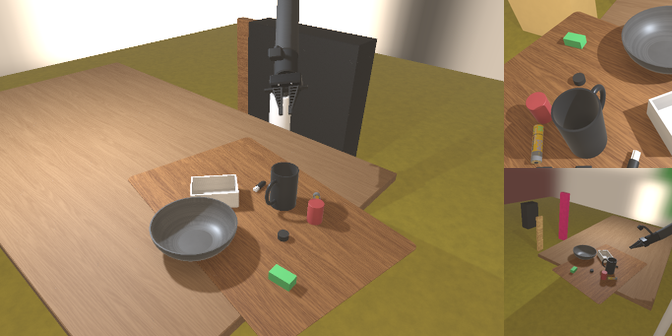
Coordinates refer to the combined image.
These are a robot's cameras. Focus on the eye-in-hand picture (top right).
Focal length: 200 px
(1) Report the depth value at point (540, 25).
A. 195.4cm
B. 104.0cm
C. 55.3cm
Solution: A
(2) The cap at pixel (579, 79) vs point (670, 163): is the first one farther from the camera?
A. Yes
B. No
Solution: A
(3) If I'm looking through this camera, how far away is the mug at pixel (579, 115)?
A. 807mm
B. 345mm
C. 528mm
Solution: B
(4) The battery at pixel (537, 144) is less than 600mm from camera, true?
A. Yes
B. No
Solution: A
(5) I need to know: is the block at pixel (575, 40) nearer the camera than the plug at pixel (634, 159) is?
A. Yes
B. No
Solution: B
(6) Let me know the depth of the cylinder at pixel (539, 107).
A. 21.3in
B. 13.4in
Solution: B
